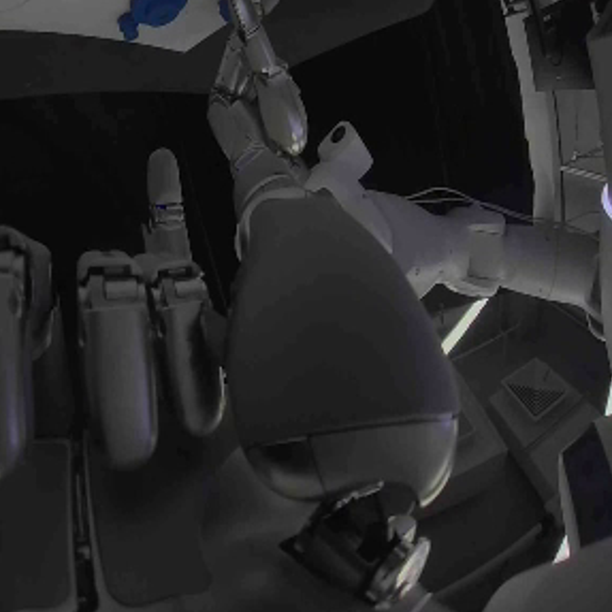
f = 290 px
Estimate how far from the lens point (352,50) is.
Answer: approximately 1.058 m
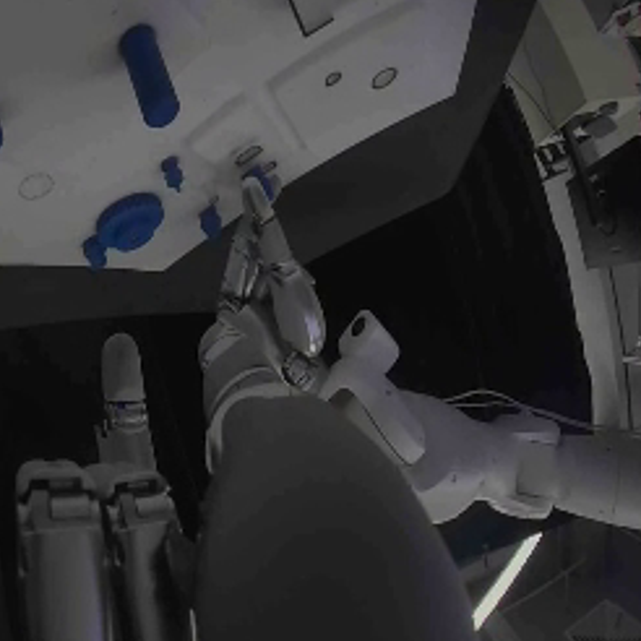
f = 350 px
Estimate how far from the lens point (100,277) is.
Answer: approximately 0.353 m
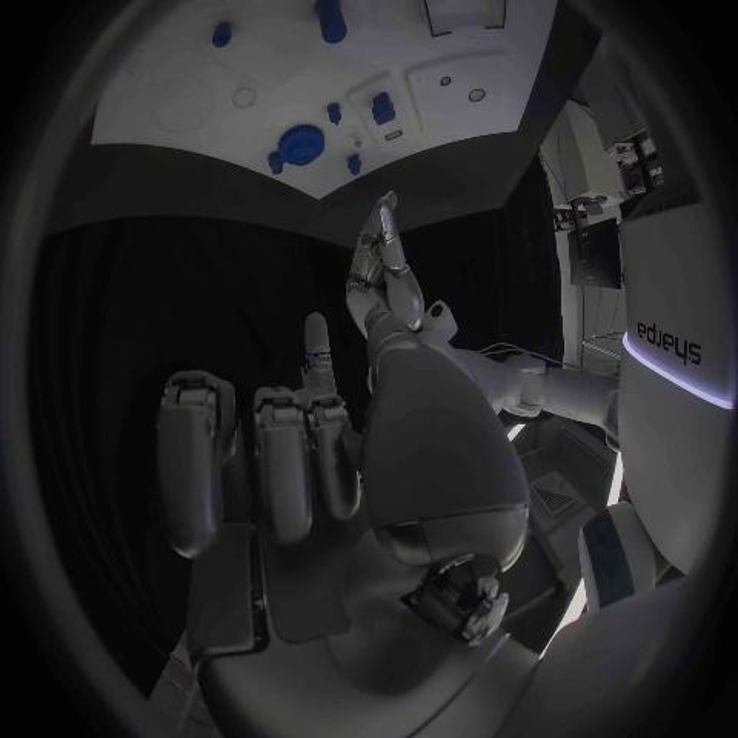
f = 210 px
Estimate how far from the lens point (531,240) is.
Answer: approximately 1.006 m
